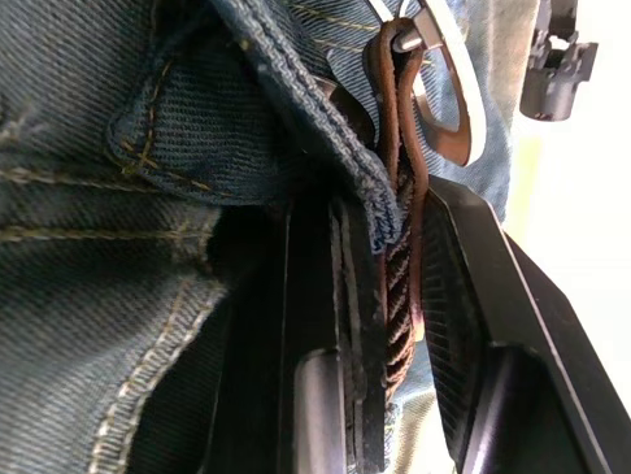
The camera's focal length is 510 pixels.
Looking through the camera, the spot at (203,112) is about 78 mm away.
The scene depth at the spot at (235,203) is 87 mm.
From the viewpoint of this photo, the spot at (123,86) is 73 mm away.
In the comparison between the spot at (26,111) and the spot at (279,191), the closer to the camera is the spot at (26,111).
